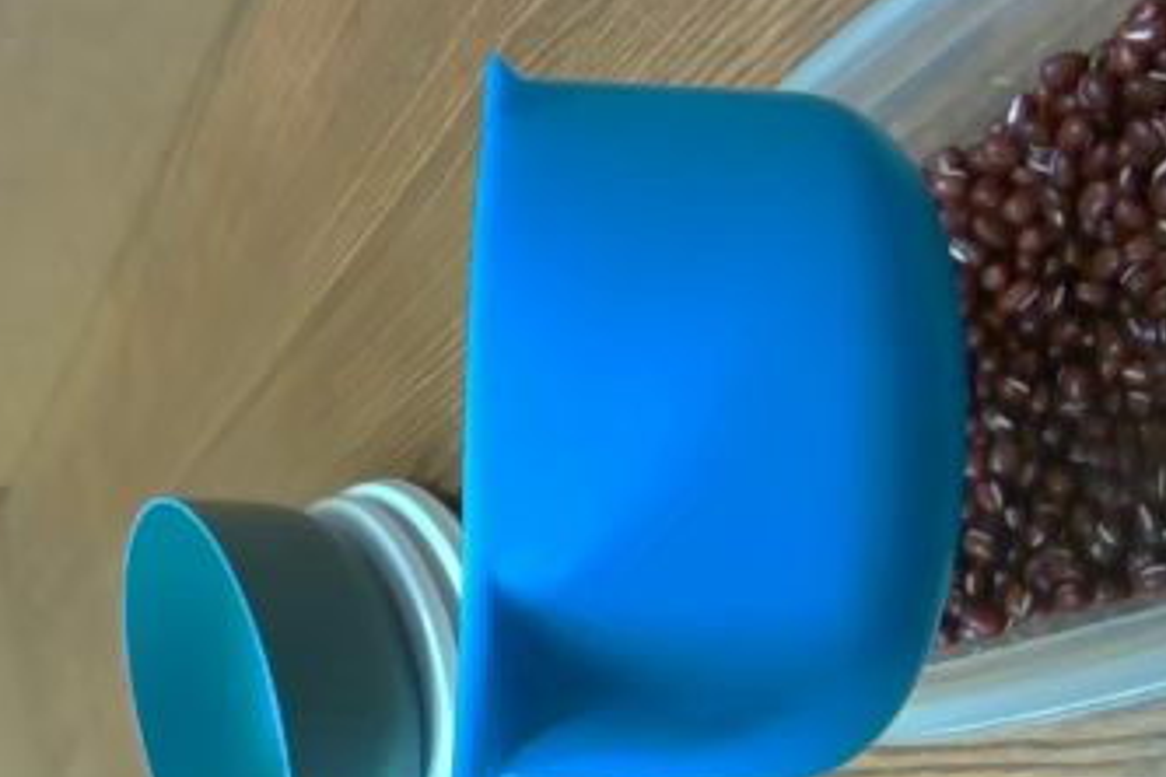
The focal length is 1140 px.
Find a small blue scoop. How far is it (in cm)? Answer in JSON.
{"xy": [716, 449], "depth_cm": 9.1}
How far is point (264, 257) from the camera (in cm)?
56.1
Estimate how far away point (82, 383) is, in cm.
86.3
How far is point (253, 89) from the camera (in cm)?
54.6
